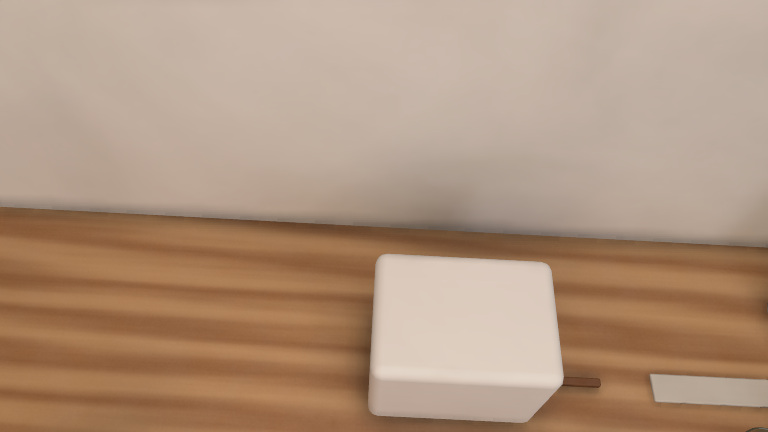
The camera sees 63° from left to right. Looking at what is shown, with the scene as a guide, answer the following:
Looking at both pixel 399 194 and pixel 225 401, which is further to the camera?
pixel 399 194

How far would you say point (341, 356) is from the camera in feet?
2.887

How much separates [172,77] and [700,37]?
582mm

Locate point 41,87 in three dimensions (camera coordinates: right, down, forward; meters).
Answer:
(-0.413, -0.155, 0.750)

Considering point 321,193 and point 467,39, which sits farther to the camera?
point 321,193

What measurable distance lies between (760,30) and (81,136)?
0.814 m

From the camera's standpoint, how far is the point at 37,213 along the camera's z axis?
0.985 metres

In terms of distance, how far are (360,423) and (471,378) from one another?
0.703 ft

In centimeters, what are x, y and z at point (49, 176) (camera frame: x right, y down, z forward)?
(-49.0, -5.8, 91.1)

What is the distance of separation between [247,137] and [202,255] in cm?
23.8

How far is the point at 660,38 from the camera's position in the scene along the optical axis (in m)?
0.649

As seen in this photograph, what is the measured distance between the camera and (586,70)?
0.691 meters

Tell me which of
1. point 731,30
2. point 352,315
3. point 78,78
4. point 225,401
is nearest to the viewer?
point 731,30

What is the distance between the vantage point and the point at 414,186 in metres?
0.895

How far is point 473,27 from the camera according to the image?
64.6 centimetres

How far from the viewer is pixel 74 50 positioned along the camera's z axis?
0.696m

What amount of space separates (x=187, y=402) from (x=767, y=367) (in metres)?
0.819

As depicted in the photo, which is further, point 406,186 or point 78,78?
point 406,186

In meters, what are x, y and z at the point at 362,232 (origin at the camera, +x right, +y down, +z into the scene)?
(-0.034, 0.026, 0.989)

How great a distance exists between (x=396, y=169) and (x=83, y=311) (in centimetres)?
49.8

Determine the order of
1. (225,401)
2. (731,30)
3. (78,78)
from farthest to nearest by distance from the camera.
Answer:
(225,401) > (78,78) > (731,30)

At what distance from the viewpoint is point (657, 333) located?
3.006 ft

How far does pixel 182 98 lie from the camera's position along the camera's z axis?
75.6 cm
